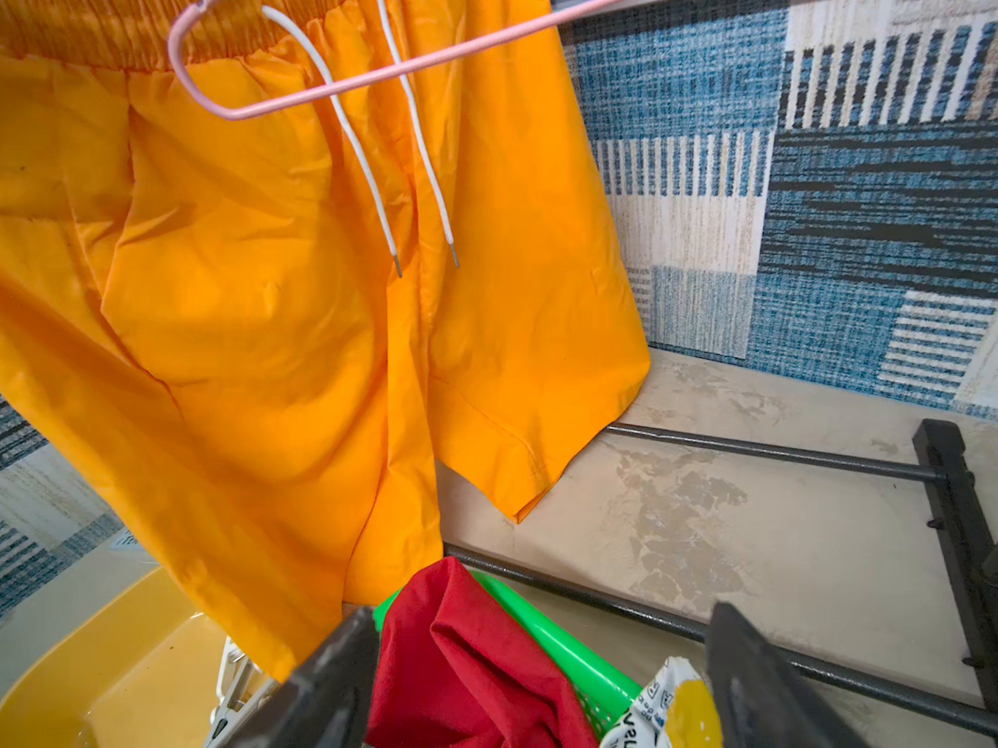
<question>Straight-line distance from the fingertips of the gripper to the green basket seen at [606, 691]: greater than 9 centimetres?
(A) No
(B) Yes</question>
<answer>(B) Yes</answer>
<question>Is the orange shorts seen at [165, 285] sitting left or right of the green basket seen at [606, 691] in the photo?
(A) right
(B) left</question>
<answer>(B) left</answer>
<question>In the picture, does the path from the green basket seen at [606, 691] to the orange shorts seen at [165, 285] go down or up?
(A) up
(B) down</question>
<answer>(A) up</answer>
